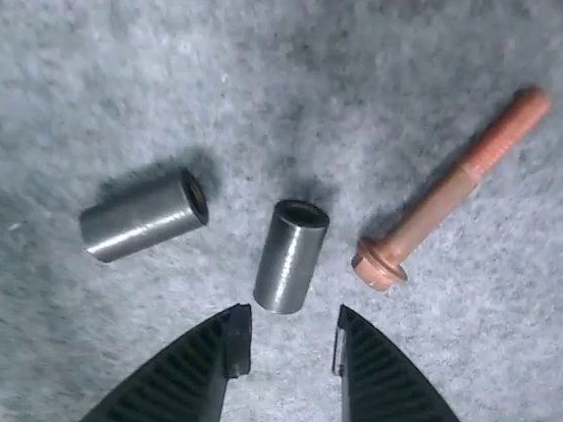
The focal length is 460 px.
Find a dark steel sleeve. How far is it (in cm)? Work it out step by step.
Pixel: (291, 255)
Edges: (272, 310), (306, 201)
Span in the image = √((306 - 272)² + (310 - 201)²) = 114 px
Real span ≈ 3.7 cm
Depth = focal length · real span / span in the image = 460 · 3.7 / 114 = 14.9 cm
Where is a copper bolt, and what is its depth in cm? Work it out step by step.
Pixel: (448, 195)
Edges: (361, 279), (549, 108)
Span in the image = √((549 - 361)² + (279 - 108)²) = 254 px
Real span ≈ 7.4 cm
Depth = focal length · real span / span in the image = 460 · 7.4 / 254 = 13.4 cm
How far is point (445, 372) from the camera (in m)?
0.20
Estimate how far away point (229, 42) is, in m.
0.12
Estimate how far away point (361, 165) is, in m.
0.14
